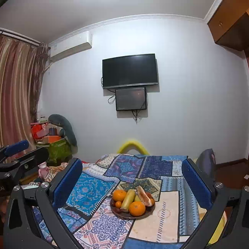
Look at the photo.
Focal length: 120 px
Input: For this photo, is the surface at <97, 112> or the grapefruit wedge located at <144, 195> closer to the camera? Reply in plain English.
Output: For the surface at <97, 112> versus the grapefruit wedge located at <144, 195>, closer to the camera is the grapefruit wedge located at <144, 195>.
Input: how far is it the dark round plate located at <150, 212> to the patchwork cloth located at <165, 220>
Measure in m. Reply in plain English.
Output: A straight line from the dark round plate located at <150, 212> to the patchwork cloth located at <165, 220> would be 0.07 m long.
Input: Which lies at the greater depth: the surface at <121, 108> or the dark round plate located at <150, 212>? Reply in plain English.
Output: Of the surface at <121, 108> and the dark round plate located at <150, 212>, the one farther from the camera is the surface at <121, 108>.
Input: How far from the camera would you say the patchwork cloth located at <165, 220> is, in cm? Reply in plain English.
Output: Along the camera's viewing axis, the patchwork cloth located at <165, 220> is 32 cm out.
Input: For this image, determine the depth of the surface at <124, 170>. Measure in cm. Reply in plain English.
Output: The z-distance from the camera to the surface at <124, 170> is 73 cm.
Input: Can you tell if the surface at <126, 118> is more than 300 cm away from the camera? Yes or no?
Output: no
